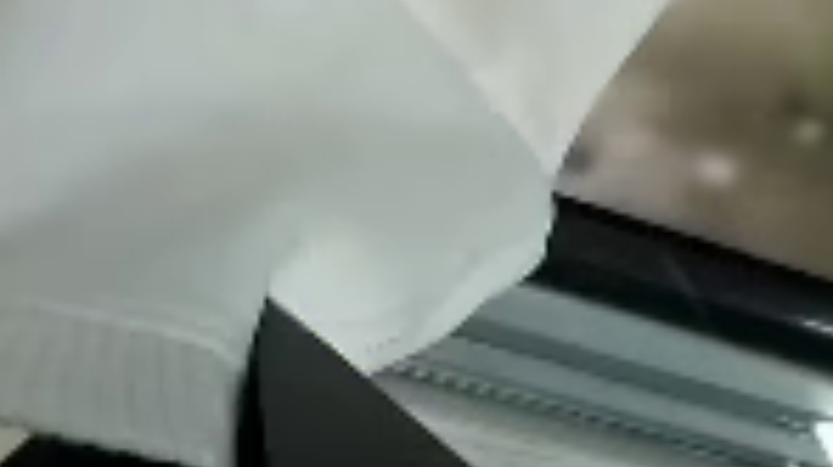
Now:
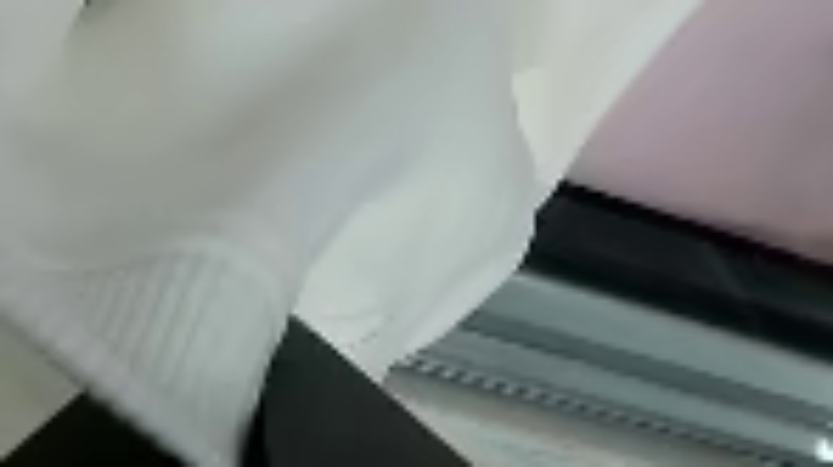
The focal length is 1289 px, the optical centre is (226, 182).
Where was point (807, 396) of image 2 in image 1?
[772, 396]
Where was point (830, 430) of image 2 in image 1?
[796, 431]
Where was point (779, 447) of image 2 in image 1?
[750, 448]
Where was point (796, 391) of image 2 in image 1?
[762, 390]
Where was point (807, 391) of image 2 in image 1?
[771, 391]
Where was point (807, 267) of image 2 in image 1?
[769, 268]
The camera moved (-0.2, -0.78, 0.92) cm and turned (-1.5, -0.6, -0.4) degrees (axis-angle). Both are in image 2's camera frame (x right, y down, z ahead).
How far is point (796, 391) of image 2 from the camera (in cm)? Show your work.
In image 1: (762, 390)
Lens distortion: small
Without the rotation = (762, 390) rotated by (1.5, 0.6, 0.4) degrees = (774, 360)
Disparity in y = 360 - 391 = -31 px
Pixels from centre = 360 - 182 = 178 px
Depth = (focal length × move down - pixels from centre × move ahead) / disparity = (1289 × (-0.78) - 178 × 0.92) / (-31) = (-1005.42 - 163.76) / (-31) = -1169.18 / (-31) = 37.7 cm
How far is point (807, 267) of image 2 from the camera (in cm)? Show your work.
In image 1: (769, 268)
Lens distortion: small
Without the rotation = (769, 268) rotated by (1.5, 0.6, 0.4) degrees = (784, 238)
Disparity in y = 238 - 267 = -29 px
Pixels from centre = 238 - 182 = 56 px
Depth = (focal length × move down - pixels from centre × move ahead) / disparity = (1289 × (-0.78) - 56 × 0.92) / (-29) = (-1005.42 - 51.52) / (-29) = -1056.94 / (-29) = 36.4 cm
